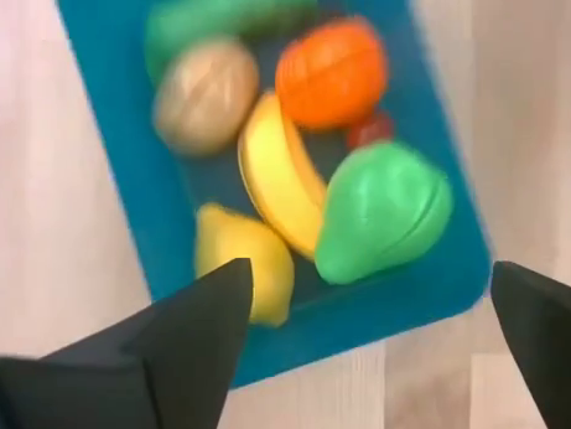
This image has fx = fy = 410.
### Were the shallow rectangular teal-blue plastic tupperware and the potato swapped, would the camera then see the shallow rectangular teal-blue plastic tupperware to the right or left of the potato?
left

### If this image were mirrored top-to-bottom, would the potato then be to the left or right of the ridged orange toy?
left

